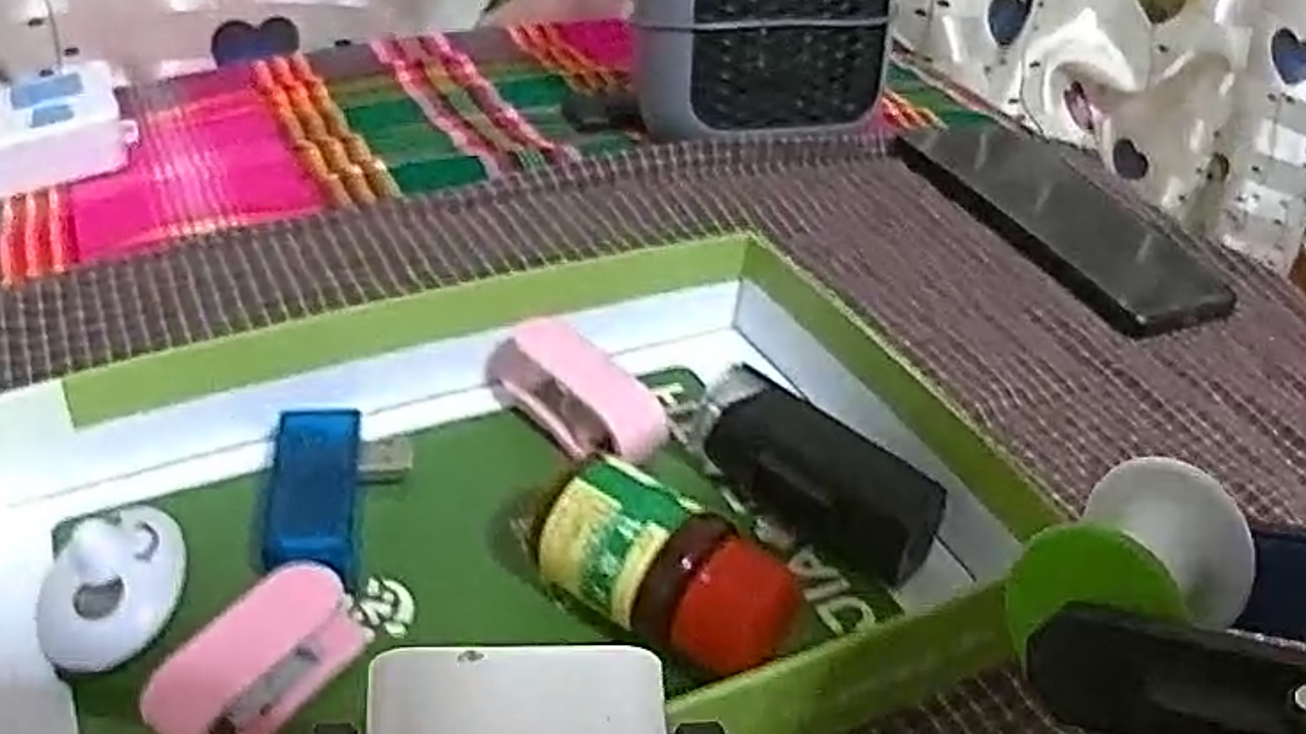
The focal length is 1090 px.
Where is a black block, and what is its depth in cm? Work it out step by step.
Pixel: (823, 477)
Opposite edges: (714, 418), (931, 550)
Span in pixels = √((931 − 714)² + (550 − 418)²) = 254 px
Actual span ≈ 6.2 cm
Depth = focal length × actual span ÷ span in pixels = 1090 × 6.2 ÷ 254 = 26.6 cm
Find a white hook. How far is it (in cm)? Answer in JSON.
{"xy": [108, 593], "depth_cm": 22.0}
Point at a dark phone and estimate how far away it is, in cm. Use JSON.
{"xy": [1062, 229], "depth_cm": 39.2}
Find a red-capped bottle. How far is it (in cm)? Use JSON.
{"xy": [663, 557], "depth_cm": 22.0}
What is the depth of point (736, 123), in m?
0.424
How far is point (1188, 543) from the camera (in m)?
0.147
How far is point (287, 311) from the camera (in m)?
0.342
